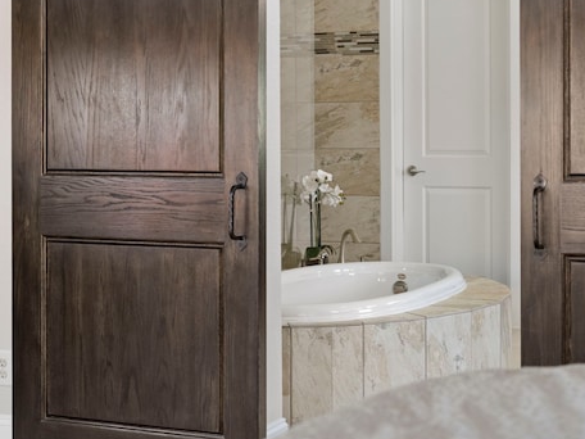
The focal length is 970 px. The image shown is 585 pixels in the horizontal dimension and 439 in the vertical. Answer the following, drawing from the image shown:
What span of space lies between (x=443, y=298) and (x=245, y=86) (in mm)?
1654

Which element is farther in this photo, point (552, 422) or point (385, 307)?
point (385, 307)

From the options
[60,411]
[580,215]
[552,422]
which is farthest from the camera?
[60,411]

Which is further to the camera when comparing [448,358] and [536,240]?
[448,358]

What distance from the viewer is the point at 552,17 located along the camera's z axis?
266cm

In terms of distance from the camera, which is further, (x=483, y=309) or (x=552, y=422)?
(x=483, y=309)

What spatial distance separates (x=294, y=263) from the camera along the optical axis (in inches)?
215

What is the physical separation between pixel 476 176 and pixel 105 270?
3.02 metres

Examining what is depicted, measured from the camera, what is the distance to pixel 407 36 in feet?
19.0

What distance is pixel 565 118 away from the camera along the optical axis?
2658 millimetres

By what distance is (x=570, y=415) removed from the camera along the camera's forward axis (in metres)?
0.76

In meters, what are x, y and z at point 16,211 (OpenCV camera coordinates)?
(-0.93, -0.03, 3.32)

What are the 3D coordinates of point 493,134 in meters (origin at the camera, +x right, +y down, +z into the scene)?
(1.18, -0.50, 5.63)

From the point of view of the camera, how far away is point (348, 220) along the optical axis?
5.92m

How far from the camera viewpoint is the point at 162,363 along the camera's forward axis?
3.11m

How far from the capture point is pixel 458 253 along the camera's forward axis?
226 inches

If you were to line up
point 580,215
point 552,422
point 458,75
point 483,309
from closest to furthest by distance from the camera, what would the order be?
point 552,422 → point 580,215 → point 483,309 → point 458,75

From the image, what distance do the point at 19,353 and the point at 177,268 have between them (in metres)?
0.68

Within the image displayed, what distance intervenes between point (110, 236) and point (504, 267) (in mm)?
3059

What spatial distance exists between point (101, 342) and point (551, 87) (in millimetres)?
1632

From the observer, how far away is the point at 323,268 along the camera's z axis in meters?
5.06

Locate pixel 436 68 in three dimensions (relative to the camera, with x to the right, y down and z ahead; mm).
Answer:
(860, -898, 5742)

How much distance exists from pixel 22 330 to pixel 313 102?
10.1 ft
